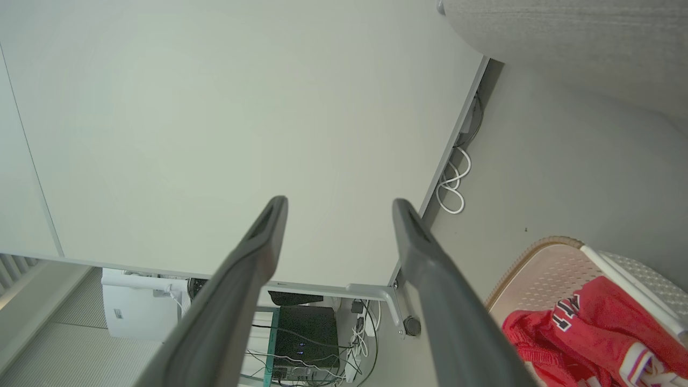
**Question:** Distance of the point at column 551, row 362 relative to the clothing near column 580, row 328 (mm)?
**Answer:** 54

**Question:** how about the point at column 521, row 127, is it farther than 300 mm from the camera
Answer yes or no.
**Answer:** Yes

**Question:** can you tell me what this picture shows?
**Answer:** a sideways view past two dark gripper fingers of a big plain pale surface, a gray floor with loose cables, some electronics, and a basket with clothes in it.

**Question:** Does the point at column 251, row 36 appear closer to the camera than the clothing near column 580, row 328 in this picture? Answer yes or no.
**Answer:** No

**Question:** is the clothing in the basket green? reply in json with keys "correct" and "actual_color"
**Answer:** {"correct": false, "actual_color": "red"}

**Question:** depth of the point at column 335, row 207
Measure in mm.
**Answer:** 852

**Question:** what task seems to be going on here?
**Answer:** probably handling laundry

